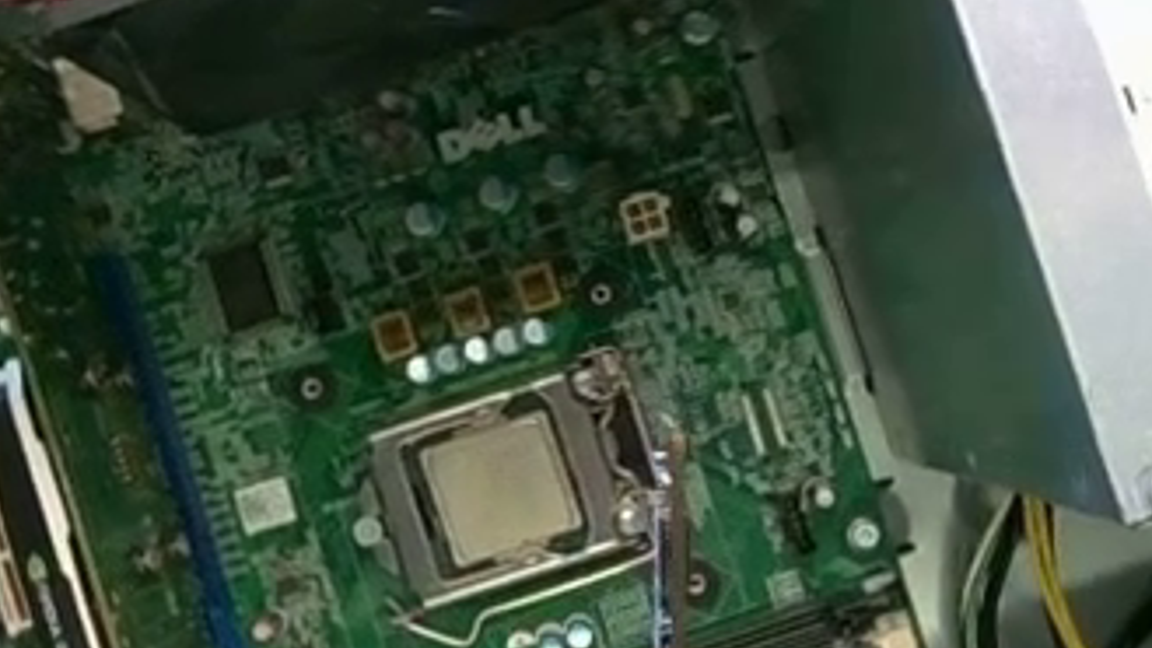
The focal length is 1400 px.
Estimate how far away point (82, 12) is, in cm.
20.2
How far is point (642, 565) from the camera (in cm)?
34.1
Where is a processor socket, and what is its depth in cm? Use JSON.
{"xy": [516, 488], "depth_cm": 33.7}
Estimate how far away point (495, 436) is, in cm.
33.7
